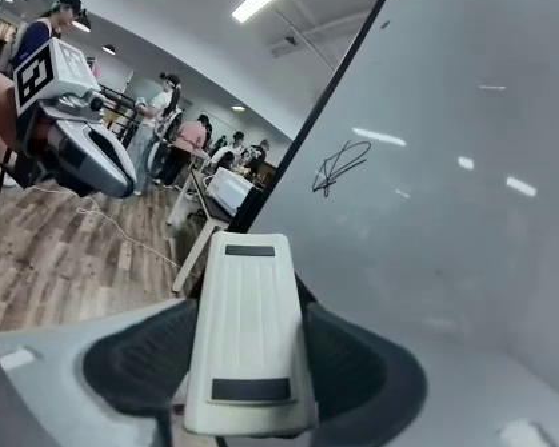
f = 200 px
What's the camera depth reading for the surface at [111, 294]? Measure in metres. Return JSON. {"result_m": 1.17}
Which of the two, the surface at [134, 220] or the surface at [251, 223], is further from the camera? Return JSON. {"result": "surface at [134, 220]"}
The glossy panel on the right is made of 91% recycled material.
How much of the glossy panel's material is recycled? 91% of the panel's material is recycled.
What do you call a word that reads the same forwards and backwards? A palindrome
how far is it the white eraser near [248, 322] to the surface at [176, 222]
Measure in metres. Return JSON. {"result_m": 3.08}
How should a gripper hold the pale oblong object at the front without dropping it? Gently but firmly by its long sides
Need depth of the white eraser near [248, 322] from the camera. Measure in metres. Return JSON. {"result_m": 0.09}
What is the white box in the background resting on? The white box is on a table.
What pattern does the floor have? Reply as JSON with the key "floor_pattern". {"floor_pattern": "wood grain"}
